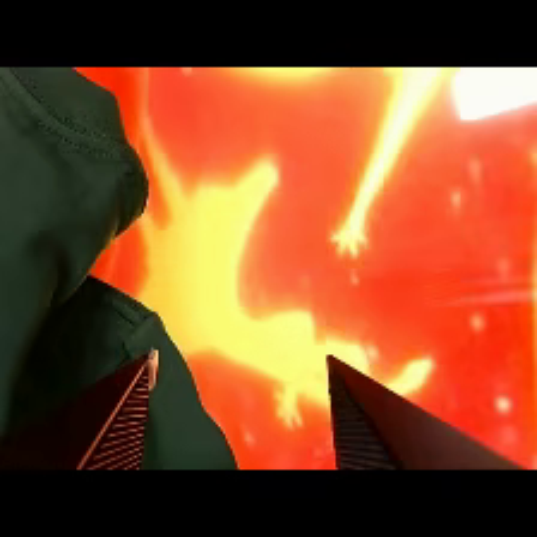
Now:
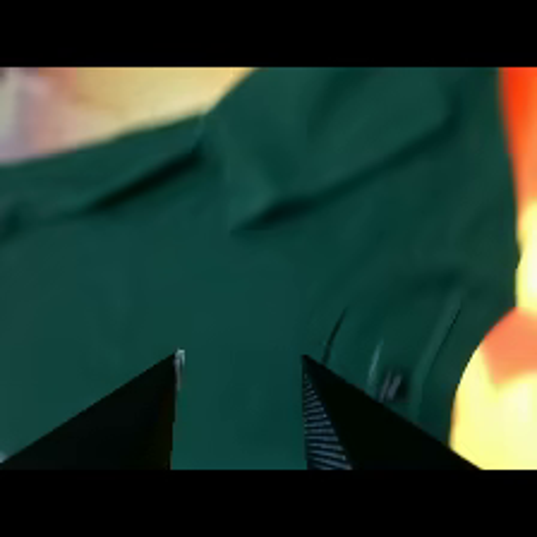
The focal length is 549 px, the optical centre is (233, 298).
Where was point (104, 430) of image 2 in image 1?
on the gripper
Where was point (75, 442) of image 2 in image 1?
on the gripper
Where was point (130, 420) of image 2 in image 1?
on the gripper
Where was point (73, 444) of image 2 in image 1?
on the gripper
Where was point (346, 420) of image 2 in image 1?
on the gripper
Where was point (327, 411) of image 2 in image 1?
on the gripper
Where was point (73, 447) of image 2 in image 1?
on the gripper
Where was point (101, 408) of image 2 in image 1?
on the gripper
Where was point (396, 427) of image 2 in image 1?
on the gripper
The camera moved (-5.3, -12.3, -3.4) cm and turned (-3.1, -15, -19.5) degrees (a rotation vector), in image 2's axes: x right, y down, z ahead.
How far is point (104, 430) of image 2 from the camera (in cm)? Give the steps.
In image 1: it moves with the camera, so can't triangulate
Depth ≈ 13.6 cm
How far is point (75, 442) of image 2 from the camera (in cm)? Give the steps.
In image 1: it moves with the camera, so can't triangulate
Depth ≈ 13.0 cm
